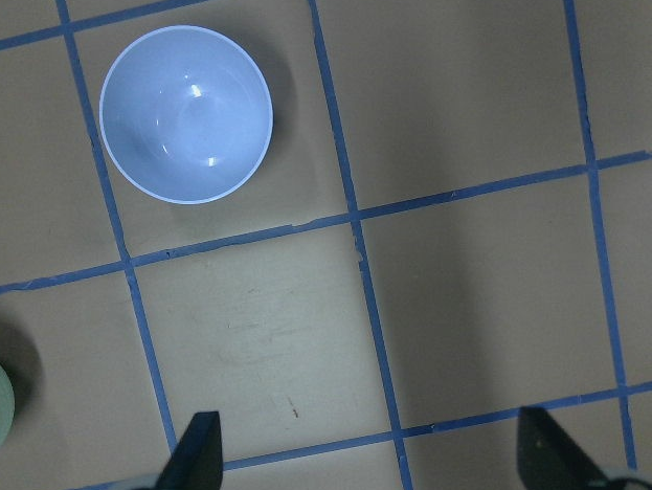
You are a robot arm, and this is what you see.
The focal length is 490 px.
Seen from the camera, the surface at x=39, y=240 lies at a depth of 510 mm.
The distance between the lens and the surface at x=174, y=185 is 454 mm.
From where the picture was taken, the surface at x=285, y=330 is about 514 mm away.
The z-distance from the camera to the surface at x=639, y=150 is 481 mm.
